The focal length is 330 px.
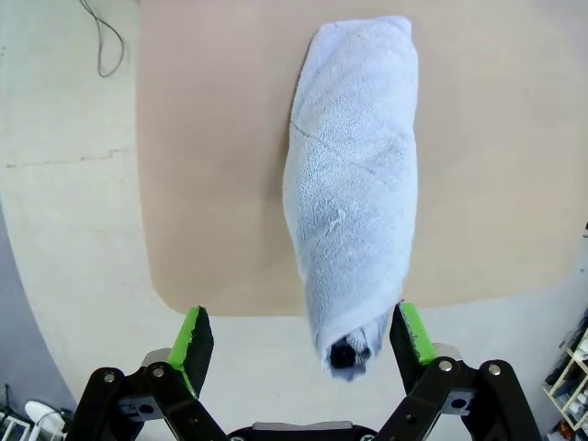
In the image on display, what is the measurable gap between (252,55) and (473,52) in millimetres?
213

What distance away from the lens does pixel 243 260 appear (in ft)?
1.05

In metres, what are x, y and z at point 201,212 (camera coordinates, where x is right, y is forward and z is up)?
(-0.083, 0.297, 0.010)

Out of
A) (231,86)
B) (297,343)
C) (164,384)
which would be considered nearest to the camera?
(164,384)

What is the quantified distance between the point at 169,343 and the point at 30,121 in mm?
1148

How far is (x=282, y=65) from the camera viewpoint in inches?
10.07

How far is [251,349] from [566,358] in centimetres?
274.8

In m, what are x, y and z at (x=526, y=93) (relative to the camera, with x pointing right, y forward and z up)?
(0.257, 0.282, 0.144)

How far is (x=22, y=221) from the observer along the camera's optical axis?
1.12m

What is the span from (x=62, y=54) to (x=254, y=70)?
1.15 metres

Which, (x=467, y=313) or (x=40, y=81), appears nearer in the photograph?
(x=40, y=81)

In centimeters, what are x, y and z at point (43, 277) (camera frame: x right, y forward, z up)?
(-115.5, 122.6, -25.0)

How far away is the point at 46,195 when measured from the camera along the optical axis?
109.4cm

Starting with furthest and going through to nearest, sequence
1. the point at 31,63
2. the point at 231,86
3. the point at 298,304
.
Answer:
the point at 31,63 → the point at 298,304 → the point at 231,86

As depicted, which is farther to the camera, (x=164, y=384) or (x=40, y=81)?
(x=40, y=81)

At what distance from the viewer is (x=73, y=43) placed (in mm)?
892

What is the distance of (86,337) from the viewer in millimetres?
1369

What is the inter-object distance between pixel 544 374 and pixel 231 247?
10.401 feet

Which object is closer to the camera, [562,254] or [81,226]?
[562,254]

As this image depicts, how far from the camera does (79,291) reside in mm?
1269

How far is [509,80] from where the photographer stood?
27.5cm

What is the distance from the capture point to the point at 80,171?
1081mm

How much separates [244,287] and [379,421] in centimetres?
207.8
